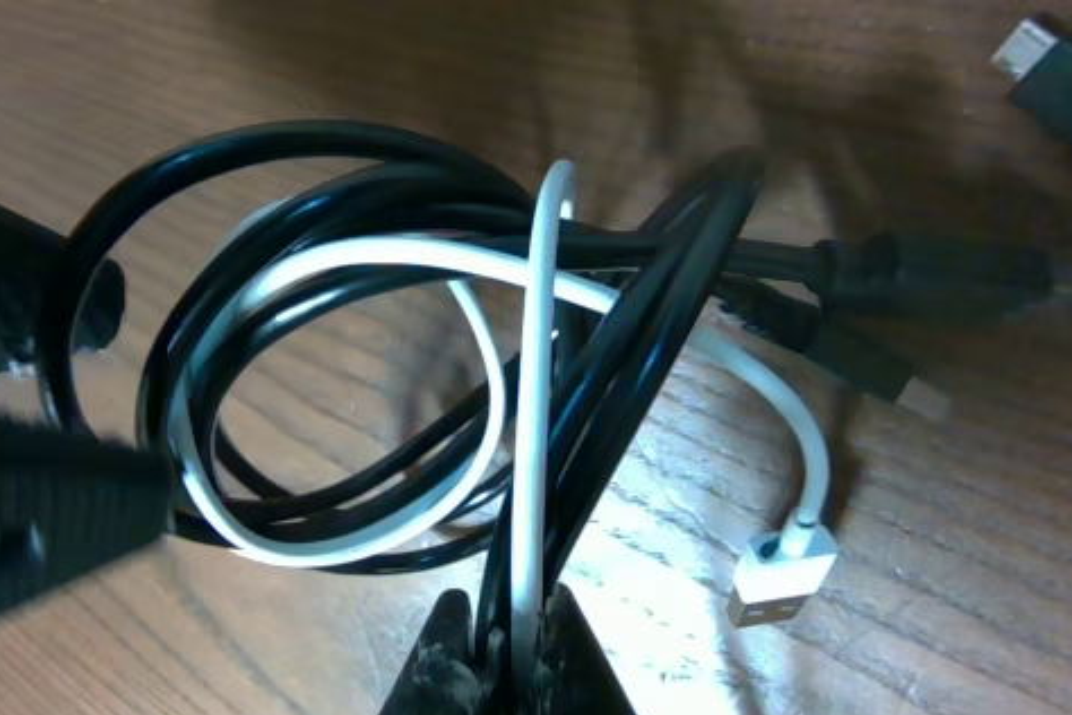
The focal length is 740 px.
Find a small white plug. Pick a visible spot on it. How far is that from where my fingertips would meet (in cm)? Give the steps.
Where the fingertips would meet: at (484, 673), depth ≈ 9.5 cm
Small white plug: at (788, 562), depth ≈ 13.2 cm
Ahead = object depth − fingertip depth = 13.2 − 9.5 = 3.7 cm
Right of the fingertips ≈ 5.4 cm
Down from the fingertips ≈ -0.6 cm
Total distance = √(ahead² + right² + down²) = √(3.7² + 5.4² + (-0.6)²) = 6.6 cm
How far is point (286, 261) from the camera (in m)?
0.10
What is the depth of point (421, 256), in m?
0.09
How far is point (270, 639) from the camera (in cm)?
20.0
